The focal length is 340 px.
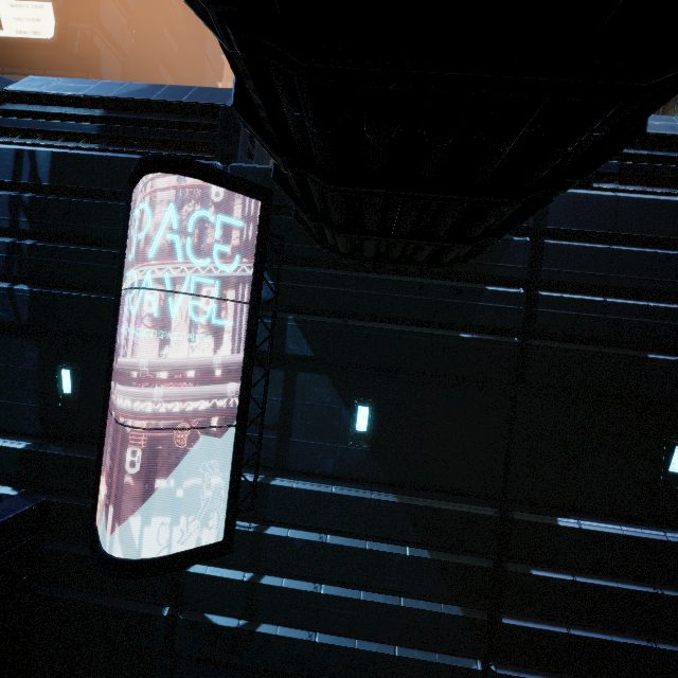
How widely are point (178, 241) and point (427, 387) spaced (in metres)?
5.61

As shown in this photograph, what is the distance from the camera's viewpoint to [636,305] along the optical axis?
6055mm

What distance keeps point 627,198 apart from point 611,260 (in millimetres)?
1135

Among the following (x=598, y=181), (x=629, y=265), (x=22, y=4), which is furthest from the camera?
(x=22, y=4)

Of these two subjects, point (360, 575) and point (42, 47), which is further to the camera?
point (42, 47)

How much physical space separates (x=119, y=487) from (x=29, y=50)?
1055 inches

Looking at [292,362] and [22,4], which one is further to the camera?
[22,4]

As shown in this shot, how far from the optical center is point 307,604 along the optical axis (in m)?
6.40

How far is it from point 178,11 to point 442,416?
1561 inches

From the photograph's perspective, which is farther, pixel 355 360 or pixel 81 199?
pixel 81 199

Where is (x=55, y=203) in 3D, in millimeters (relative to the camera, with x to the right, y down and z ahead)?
(-5685, -2710, 6801)

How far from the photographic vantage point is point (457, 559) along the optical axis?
6.25 m

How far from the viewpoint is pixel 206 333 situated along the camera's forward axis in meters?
6.75

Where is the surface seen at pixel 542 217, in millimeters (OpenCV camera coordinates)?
(3748, -2229, 6230)

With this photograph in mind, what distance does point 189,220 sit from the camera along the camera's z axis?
662 centimetres

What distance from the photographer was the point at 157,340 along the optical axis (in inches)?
263

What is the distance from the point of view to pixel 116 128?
7.20 meters

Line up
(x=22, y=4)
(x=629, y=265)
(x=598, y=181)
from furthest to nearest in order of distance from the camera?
(x=22, y=4) → (x=598, y=181) → (x=629, y=265)

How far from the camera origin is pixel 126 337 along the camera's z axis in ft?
22.1

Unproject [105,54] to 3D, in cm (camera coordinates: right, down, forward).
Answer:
(-1492, -1817, 2166)

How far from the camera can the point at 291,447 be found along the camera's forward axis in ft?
21.9

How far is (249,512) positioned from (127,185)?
653cm

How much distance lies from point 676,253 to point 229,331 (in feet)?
27.0
